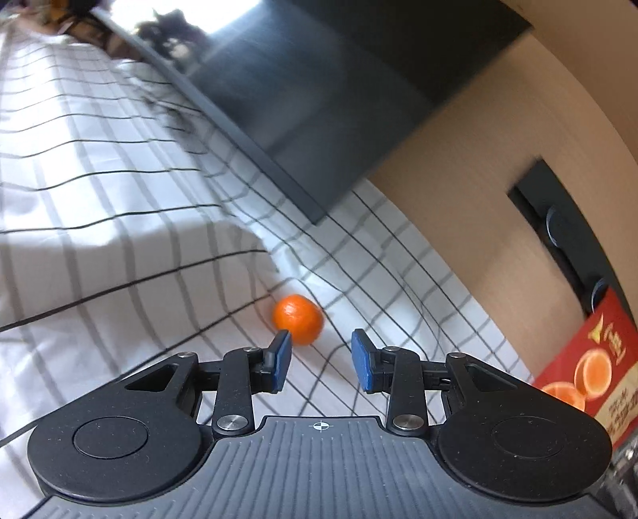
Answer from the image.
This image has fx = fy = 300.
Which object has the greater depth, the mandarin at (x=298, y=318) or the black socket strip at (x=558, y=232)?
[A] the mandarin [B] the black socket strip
B
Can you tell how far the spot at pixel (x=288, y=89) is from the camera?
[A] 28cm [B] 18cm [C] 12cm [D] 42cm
A
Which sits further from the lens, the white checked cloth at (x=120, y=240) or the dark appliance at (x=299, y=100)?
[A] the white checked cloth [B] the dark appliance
B
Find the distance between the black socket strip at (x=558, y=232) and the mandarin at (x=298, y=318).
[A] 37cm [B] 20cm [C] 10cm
A
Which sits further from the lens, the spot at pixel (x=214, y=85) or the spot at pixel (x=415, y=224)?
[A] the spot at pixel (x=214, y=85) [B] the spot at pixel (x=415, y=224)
B
